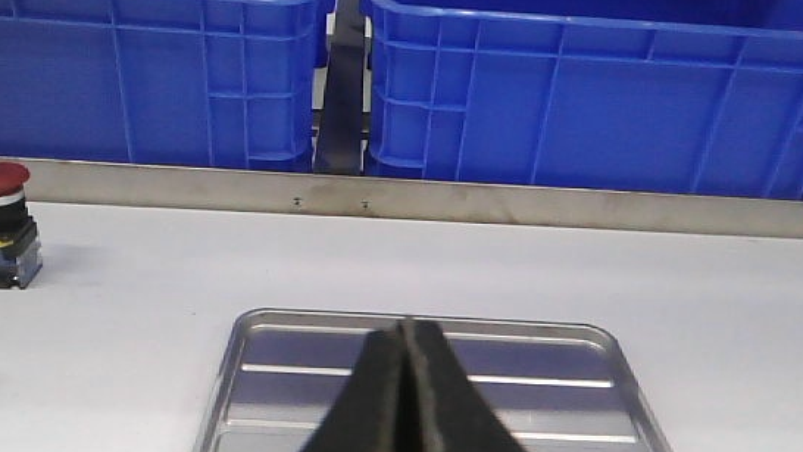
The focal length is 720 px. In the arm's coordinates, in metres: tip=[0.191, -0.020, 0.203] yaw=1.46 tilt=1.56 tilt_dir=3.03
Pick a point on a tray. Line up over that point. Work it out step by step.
Tray: pixel (241, 359)
Where the gripper would land: below the picture
Error right in the picture ≈ -0.079 m
Error up in the picture ≈ 0.258 m
Picture right, in the arm's axes = (cos(yaw), sin(yaw)) = (cos(1.46), sin(1.46)) = (0.111, 0.994)
Picture up, in the arm's axes = (-sin(yaw), cos(yaw)) = (-0.994, 0.111)
Move = error right × picture right + error up × picture up = -0.079 × (0.111, 0.994) + 0.258 × (-0.994, 0.111) = (-0.265, -0.050) m
Goal = tip + move = (0.191, -0.020) + (-0.265, -0.050) = (-0.074, -0.070) m
Length of the move = √((-0.265)² + (-0.050)²) = 0.270 m
Already lined up (within 0.02 m)? 0.270 ≥ 0.02, so no
